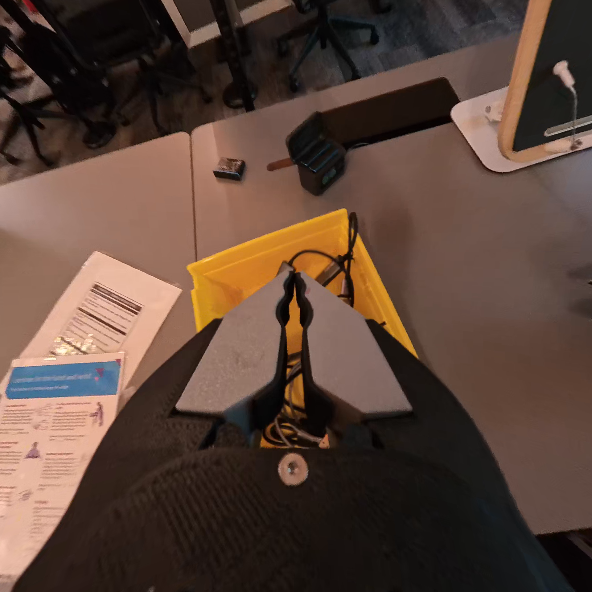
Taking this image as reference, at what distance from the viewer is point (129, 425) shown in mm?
61

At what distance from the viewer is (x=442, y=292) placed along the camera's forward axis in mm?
357

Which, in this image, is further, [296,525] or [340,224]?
[340,224]

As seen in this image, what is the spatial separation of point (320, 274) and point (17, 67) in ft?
12.633

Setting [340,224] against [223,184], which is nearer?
[340,224]

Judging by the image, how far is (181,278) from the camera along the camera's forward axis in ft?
1.415

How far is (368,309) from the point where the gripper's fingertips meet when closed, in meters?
0.199

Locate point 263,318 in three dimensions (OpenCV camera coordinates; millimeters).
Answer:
(-12, 9, 95)

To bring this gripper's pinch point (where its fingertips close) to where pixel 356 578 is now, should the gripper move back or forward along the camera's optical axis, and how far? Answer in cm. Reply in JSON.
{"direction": "back", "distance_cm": 11.5}

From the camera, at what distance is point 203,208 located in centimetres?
47.3

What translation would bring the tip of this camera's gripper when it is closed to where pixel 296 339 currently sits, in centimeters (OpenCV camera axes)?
(0.1, 7.9, 21.4)

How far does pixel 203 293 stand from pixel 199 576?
30.3 cm

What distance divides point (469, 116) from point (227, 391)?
0.599 metres

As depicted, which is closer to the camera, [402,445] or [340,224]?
[402,445]

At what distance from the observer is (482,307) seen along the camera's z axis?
1.123 feet

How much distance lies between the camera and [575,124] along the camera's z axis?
294 millimetres

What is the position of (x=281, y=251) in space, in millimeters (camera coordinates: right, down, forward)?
(-20, -60, 337)

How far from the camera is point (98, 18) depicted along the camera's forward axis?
1256 mm

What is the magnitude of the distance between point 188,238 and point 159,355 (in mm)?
211

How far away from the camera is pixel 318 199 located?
44.0cm

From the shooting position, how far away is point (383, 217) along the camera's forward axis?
0.409 m

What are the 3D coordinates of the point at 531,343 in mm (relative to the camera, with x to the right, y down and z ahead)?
(303, 61, 320)

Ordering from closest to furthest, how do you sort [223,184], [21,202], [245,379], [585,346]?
1. [245,379]
2. [585,346]
3. [223,184]
4. [21,202]

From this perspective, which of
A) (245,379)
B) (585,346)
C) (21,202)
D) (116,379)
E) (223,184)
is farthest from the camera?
(21,202)

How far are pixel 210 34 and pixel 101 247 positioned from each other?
49.8cm

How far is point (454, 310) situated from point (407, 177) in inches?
9.38

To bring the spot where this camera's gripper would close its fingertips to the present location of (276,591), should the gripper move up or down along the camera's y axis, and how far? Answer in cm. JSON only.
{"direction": "down", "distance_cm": 5.9}
